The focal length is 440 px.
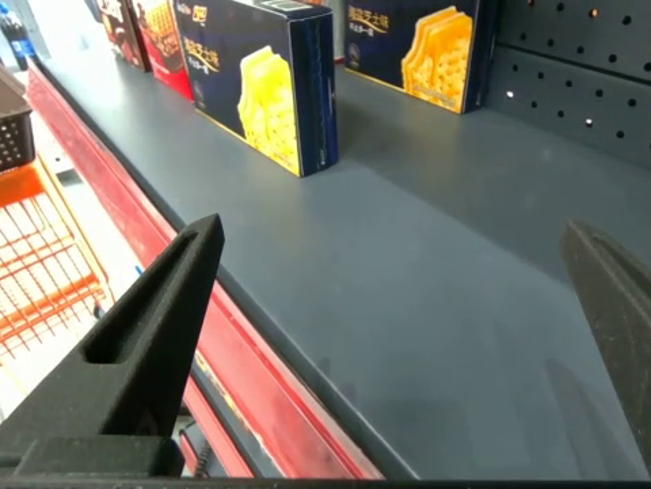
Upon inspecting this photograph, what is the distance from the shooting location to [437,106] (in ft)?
1.44

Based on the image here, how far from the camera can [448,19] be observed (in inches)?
16.66

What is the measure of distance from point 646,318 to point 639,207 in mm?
278

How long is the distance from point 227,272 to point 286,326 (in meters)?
0.06

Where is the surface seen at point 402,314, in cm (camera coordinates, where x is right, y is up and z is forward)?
(4.3, -3.9, 24.3)

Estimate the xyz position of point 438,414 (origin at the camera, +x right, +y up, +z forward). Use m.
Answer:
(0.052, -0.078, 0.200)

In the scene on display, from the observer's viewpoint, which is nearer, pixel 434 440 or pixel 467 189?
pixel 434 440

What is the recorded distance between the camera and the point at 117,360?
0.275 ft

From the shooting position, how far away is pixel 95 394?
73 millimetres

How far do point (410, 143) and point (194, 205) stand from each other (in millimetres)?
184

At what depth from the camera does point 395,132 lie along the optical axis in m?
0.39

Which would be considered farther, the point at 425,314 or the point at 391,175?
the point at 391,175

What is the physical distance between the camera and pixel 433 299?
248 mm

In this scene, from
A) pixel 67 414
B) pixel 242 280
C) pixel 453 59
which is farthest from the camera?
pixel 453 59

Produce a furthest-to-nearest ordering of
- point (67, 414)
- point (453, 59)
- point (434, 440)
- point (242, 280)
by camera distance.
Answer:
point (453, 59)
point (242, 280)
point (434, 440)
point (67, 414)

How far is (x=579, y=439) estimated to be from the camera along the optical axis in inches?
7.33

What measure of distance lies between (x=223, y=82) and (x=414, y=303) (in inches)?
10.32

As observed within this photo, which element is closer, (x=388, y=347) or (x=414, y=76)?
(x=388, y=347)

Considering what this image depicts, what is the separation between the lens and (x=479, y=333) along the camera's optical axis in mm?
230

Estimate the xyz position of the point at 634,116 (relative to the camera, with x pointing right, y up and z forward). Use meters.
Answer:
(0.261, 0.109, 0.351)

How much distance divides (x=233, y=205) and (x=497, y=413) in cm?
21.8

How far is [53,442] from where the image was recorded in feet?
0.21

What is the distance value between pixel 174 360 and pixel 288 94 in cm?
26.0
